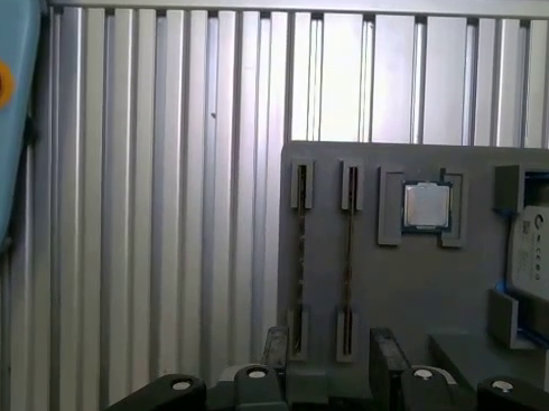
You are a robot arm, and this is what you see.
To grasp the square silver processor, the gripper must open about 33 mm.
